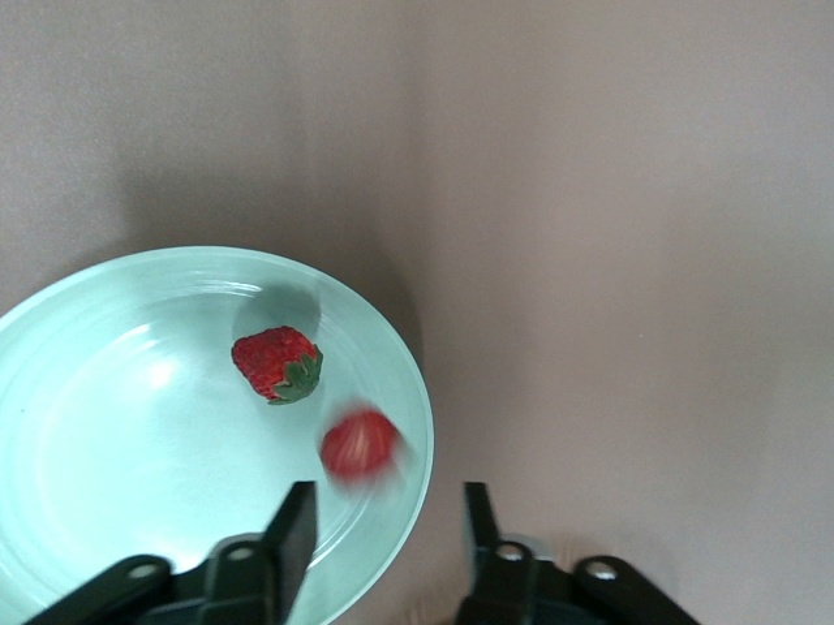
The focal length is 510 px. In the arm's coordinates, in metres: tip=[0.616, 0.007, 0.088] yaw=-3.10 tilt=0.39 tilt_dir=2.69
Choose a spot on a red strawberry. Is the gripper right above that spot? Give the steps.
Red strawberry: at (279, 361)
Going straight down, the gripper lands at: (334, 398)
Error right in the image ≈ -0.026 m
Error up in the image ≈ 0.032 m
Image right, in the arm's axes = (cos(yaw), sin(yaw)) = (cos(-3.10), sin(-3.10)) = (-0.999, -0.042)
Image up, in the arm's axes = (-sin(yaw), cos(yaw)) = (0.042, -0.999)
Move = error right · image right + error up · image up = -0.026 · (-0.999, -0.042) + 0.032 · (0.042, -0.999) = (0.027, -0.031) m
Goal = tip + move = (0.616, 0.007) + (0.027, -0.031) = (0.643, -0.024) m
Distance to move = √(0.027² + (-0.031)²) = 0.041 m
Lined up (within 0.02 m)? 0.041 ≥ 0.02, so no
